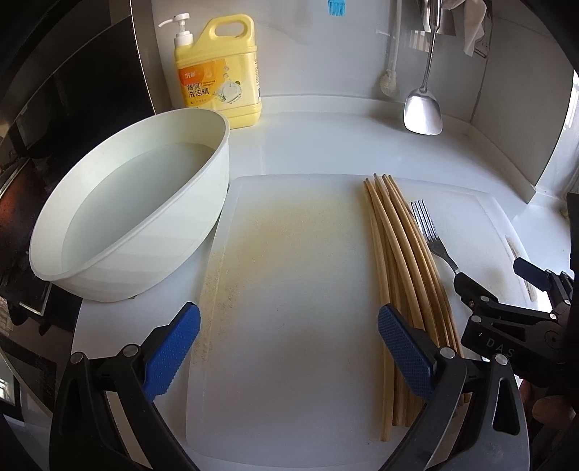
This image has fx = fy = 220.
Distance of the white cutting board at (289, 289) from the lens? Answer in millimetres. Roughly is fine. 164 mm
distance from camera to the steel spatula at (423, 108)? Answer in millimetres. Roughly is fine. 315 mm
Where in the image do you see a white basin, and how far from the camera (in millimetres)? (126, 217), 203 mm
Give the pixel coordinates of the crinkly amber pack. I can't find the crinkly amber pack in this picture.
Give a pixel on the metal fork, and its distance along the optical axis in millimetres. (430, 235), 185 mm
